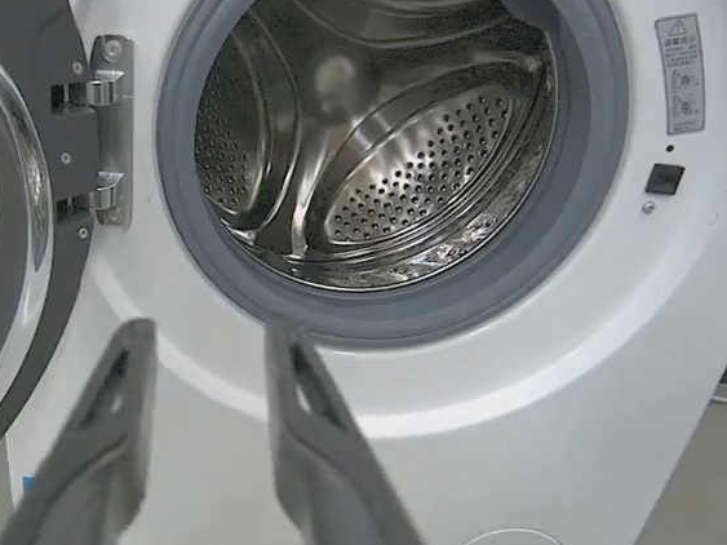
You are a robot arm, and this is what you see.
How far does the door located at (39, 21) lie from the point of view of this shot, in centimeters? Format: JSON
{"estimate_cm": 33.6}
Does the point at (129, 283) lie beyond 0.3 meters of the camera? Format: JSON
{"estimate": true}
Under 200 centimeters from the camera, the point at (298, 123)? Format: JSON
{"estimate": true}
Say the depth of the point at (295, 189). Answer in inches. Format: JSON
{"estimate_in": 34.1}
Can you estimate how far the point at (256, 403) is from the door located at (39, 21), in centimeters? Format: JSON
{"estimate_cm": 34.5}
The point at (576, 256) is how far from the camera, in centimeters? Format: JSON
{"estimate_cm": 53.5}
